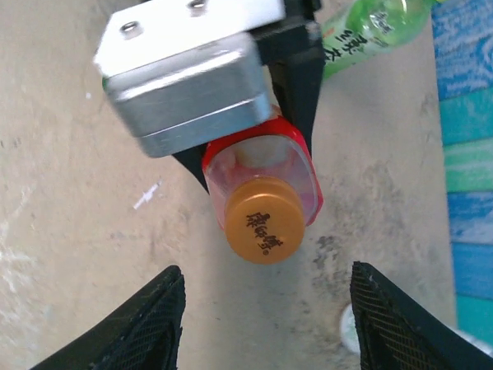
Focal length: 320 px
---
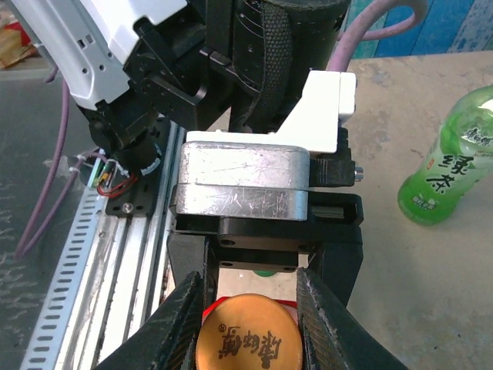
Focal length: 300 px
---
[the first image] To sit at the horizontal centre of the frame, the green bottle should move left.
